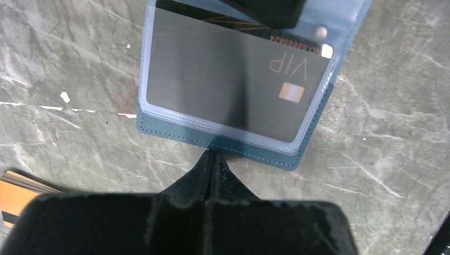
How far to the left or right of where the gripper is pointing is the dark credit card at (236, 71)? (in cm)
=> right by 1.2
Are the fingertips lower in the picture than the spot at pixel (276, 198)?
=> no
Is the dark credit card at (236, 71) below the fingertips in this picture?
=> no
